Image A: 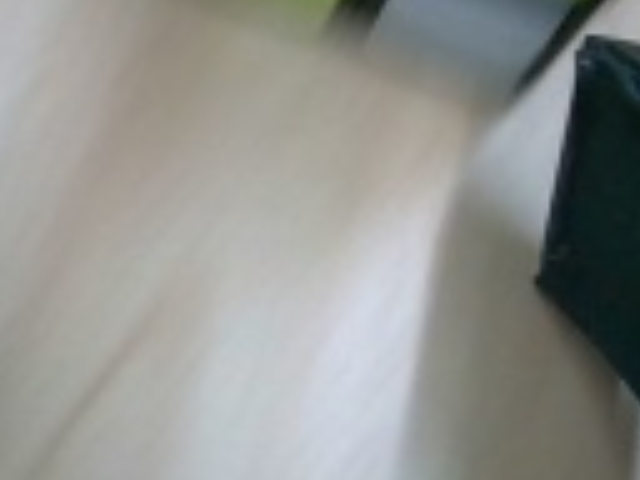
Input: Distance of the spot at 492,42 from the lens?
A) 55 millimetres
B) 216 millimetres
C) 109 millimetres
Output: C
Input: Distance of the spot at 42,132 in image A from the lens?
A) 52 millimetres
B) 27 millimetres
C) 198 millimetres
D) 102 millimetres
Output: D
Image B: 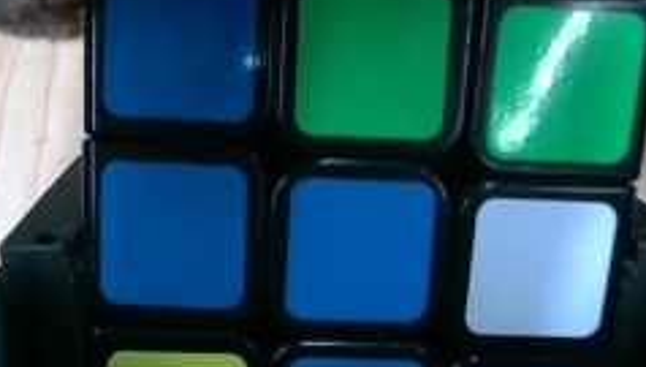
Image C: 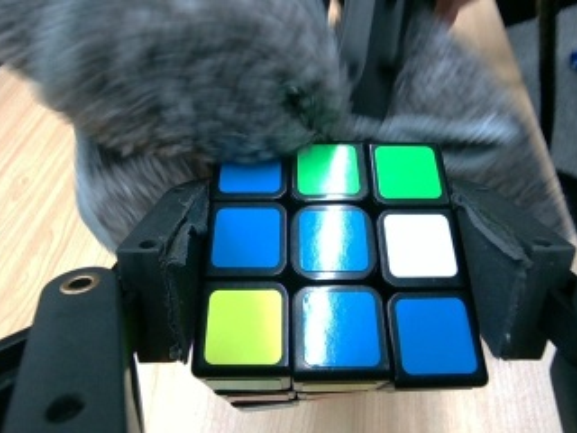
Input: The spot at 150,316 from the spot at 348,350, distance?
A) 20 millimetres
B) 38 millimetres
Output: B
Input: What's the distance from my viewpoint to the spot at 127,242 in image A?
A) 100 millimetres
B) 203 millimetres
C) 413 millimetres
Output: A
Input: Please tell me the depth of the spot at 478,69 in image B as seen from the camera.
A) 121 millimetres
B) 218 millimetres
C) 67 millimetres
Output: C
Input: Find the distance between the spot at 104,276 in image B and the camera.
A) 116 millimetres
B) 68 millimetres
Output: B
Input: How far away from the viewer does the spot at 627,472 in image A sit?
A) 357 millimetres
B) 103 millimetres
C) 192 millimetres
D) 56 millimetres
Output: B
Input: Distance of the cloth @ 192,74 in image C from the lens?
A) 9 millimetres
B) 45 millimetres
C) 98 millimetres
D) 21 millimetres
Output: C
